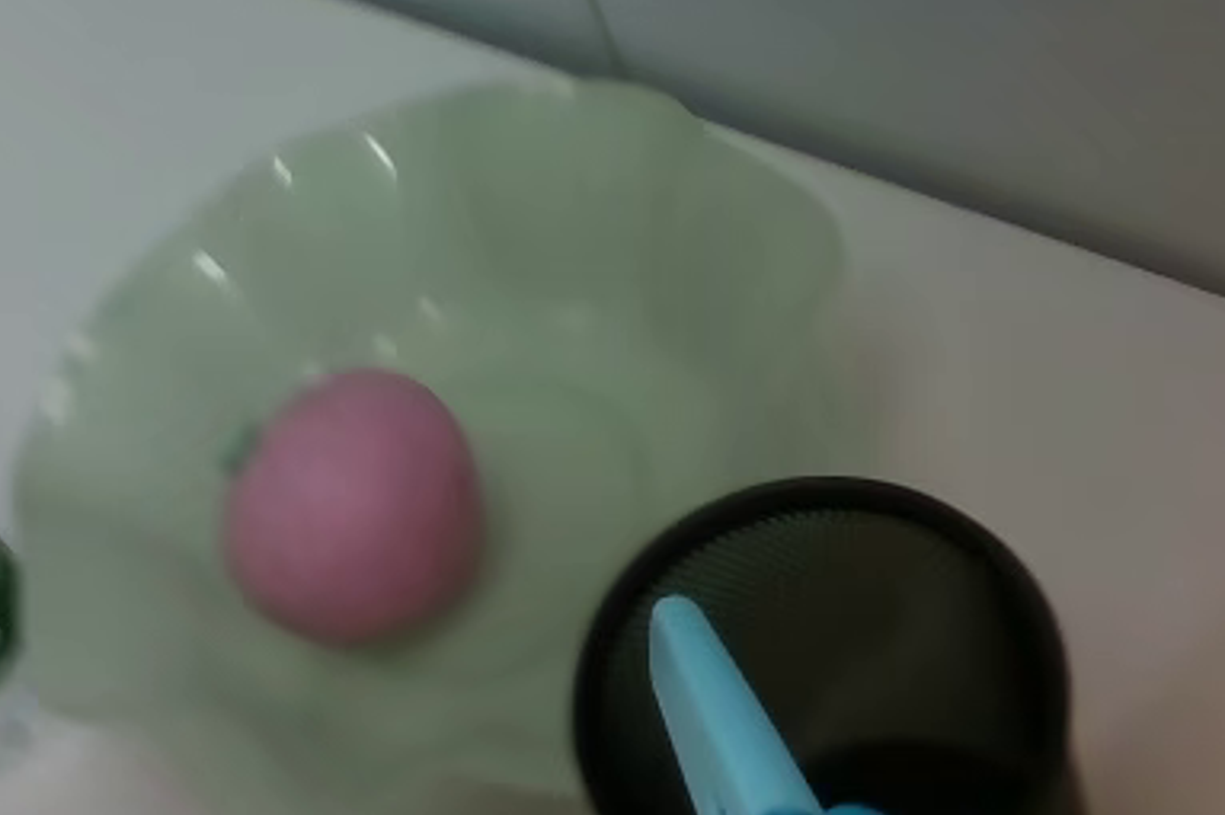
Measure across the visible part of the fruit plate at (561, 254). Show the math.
Physical size ≈ 20.5 cm
Opposite edges: (176, 768), (659, 96)
Size in pixels = sqrt((659 - 176)^2 + (768 - 96)^2) = 828 px
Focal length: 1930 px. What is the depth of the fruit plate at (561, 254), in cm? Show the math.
Depth = focal length * physical size / size in pixels = 1930 * 20.5 / 828 = 47.8 cm
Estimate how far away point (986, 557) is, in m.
0.33
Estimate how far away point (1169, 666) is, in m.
0.41
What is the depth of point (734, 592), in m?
0.36
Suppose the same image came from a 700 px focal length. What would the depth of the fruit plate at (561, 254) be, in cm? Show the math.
Depth = focal length * physical size / size in pixels = 700 * 20.5 / 828 = 17.3 cm
